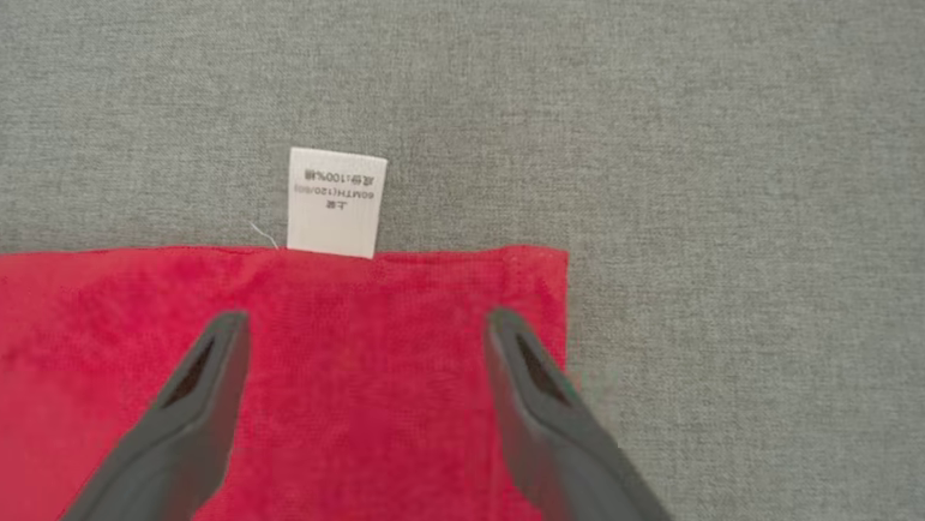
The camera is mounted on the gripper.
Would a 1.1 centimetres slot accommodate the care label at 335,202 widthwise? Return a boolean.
false
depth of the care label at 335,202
160 millimetres
